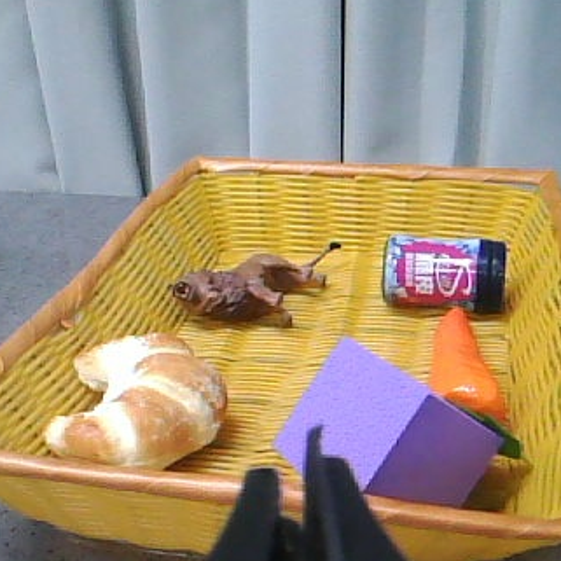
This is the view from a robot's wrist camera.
the purple-labelled can span across (cm): 4.2
the purple block distance from lens (cm): 34.2
the purple-labelled can length estimate (cm): 7.6
